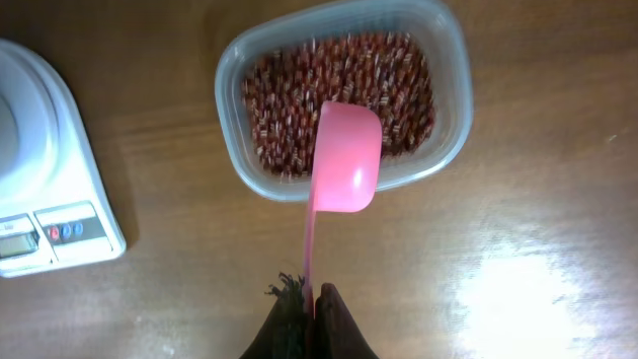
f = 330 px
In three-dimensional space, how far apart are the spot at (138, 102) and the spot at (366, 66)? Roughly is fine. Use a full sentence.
Measured point to point, the spot at (138, 102) and the spot at (366, 66) are 0.22m apart.
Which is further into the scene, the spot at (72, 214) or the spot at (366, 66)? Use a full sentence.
Between the spot at (72, 214) and the spot at (366, 66), the object deeper in the scene is the spot at (72, 214).
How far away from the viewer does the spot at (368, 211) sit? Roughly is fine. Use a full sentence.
The camera is separated from the spot at (368, 211) by 0.30m.
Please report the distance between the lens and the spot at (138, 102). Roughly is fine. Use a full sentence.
The spot at (138, 102) lies at roughly 0.30m from the camera.
